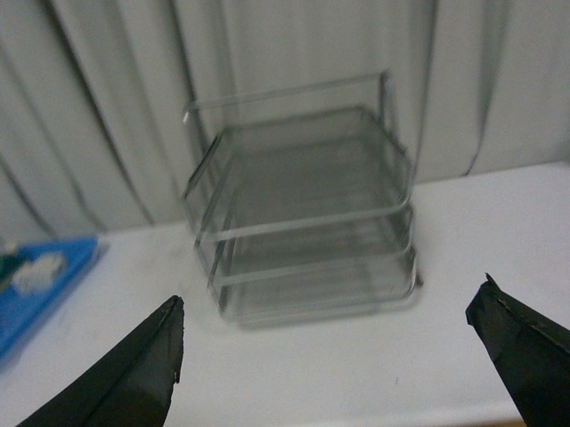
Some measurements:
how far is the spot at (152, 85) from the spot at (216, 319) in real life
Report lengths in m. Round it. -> Roughly 0.40 meters.
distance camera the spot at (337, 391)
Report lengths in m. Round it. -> Somewhere near 0.37 meters.
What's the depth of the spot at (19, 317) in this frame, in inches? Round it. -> Estimated at 22 inches.
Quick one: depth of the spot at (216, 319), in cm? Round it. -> That's 49 centimeters.
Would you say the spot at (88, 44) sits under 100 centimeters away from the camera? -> yep
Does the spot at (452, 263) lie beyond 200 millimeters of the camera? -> yep
